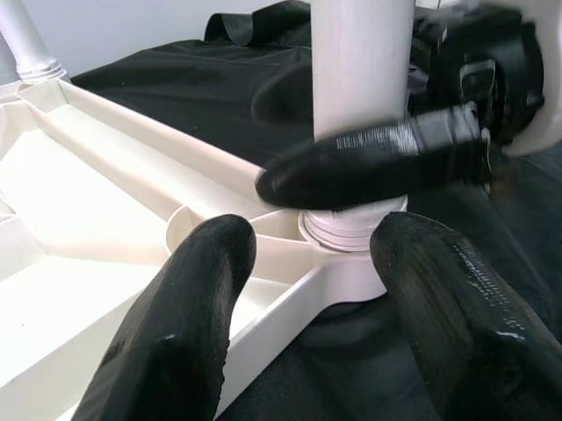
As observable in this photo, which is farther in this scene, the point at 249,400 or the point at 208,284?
the point at 249,400

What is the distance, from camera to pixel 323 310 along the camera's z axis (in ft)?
0.629

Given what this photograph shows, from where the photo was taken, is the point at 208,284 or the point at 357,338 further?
the point at 357,338

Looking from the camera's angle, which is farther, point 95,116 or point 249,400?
point 95,116

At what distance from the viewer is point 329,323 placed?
0.622ft

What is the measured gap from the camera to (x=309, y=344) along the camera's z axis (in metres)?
0.182

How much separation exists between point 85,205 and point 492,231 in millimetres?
284

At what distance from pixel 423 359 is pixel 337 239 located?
86 mm

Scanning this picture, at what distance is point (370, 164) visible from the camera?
10.0 cm

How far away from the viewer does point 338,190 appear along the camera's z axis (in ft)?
0.345

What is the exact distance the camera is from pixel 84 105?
0.373 metres

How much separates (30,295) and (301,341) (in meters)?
0.158

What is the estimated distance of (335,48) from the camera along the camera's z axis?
10.6 centimetres

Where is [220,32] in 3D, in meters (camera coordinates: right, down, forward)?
(-0.104, -0.303, 0.602)

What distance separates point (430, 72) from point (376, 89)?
0.091ft

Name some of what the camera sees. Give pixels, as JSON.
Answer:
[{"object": "socket", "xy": [351, 230]}]

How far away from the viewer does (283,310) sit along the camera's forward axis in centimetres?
15.3

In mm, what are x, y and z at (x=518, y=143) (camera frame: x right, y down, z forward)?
(81, -23, 120)
